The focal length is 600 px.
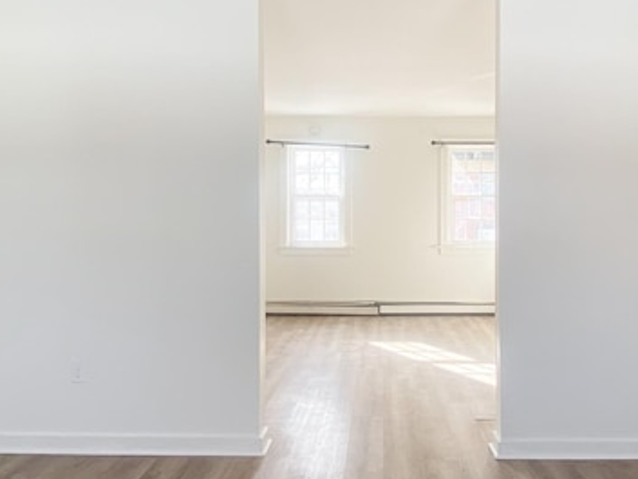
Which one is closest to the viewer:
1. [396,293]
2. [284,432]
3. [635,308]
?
[635,308]

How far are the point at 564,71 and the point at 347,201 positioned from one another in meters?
4.77

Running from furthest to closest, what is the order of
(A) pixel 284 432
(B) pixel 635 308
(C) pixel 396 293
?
1. (C) pixel 396 293
2. (A) pixel 284 432
3. (B) pixel 635 308

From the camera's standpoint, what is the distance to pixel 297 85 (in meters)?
5.89

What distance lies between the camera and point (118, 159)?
10.1 ft

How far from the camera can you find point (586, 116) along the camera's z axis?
2.84 m

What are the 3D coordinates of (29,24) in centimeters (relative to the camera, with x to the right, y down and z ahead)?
(-140, -105, 311)

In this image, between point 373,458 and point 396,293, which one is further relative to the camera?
point 396,293

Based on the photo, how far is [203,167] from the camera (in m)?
3.02

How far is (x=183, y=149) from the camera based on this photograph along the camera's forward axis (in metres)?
3.04

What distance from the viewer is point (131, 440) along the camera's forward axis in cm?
307

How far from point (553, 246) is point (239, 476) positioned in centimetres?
184

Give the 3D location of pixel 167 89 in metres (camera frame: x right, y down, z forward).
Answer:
(-0.73, -0.74, 3.04)

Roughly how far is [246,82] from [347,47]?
5.94 ft

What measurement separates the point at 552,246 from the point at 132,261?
6.79 feet

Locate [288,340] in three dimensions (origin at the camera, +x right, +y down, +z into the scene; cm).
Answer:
(-29, 101, 604)

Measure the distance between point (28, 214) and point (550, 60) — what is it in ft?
8.81

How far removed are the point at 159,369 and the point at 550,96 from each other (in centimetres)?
235

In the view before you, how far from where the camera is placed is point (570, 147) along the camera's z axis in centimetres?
286

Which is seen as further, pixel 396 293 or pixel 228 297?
pixel 396 293

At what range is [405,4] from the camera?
3598mm

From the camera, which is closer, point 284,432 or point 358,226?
point 284,432

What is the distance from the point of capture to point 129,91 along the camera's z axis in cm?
307
